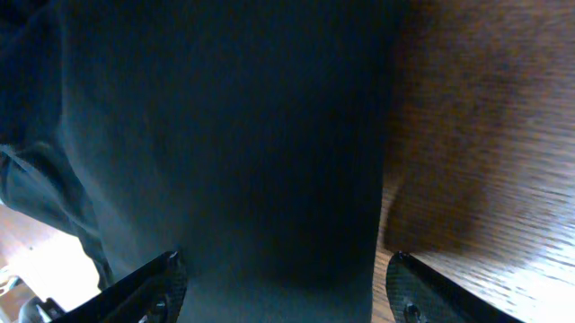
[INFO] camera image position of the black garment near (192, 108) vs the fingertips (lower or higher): higher
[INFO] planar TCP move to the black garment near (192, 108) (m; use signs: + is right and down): (-0.036, -0.043)
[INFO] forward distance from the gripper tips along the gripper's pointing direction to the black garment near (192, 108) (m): 0.038
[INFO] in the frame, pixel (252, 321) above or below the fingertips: below
